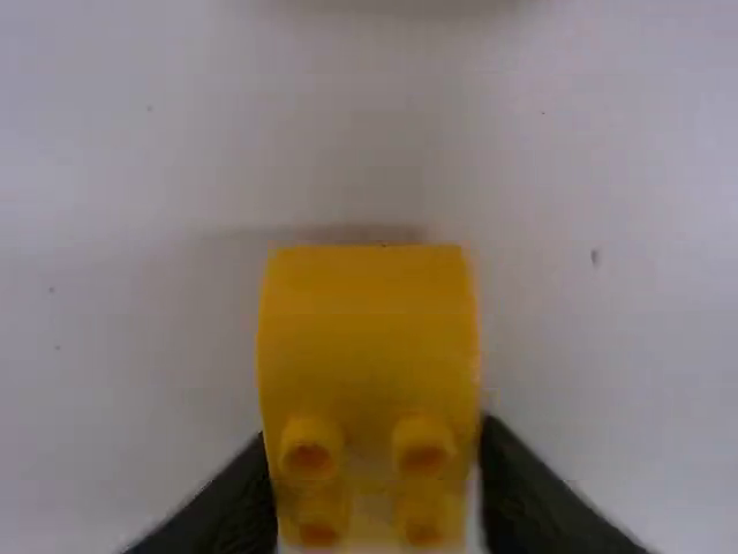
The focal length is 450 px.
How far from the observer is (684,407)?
9.4cm

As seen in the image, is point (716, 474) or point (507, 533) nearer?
point (507, 533)

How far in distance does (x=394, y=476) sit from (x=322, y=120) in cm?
6.0

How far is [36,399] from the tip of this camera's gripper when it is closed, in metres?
0.08

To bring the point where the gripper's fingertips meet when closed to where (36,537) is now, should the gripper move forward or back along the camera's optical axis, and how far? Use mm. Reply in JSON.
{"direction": "forward", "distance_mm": 18}

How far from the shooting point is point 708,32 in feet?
0.22

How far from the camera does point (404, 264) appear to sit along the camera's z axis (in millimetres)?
71

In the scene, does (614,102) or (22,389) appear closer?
(614,102)

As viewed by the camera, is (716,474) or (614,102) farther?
(716,474)

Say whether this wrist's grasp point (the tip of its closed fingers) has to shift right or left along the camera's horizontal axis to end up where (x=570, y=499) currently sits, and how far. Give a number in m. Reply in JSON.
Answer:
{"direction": "right", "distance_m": 0.026}

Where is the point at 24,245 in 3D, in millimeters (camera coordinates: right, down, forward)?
(-67, -7, 84)

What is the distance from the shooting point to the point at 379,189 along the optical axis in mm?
78

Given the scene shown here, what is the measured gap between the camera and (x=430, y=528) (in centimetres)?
7.8

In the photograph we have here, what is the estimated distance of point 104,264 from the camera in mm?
85

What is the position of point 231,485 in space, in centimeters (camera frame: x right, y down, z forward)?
(-2.2, 3.0, 6.7)

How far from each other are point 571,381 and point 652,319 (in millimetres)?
20

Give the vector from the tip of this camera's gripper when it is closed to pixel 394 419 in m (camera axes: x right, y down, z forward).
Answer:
(0.002, -0.013, -0.025)

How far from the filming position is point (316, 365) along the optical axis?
6.7 cm

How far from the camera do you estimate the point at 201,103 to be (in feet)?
0.24

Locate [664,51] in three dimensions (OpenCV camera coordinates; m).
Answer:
(0.044, -0.036, 0.069)

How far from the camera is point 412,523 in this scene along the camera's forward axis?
0.08 metres

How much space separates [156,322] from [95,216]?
0.02 m

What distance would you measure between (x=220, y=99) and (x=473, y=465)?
74 mm

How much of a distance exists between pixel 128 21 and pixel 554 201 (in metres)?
0.07
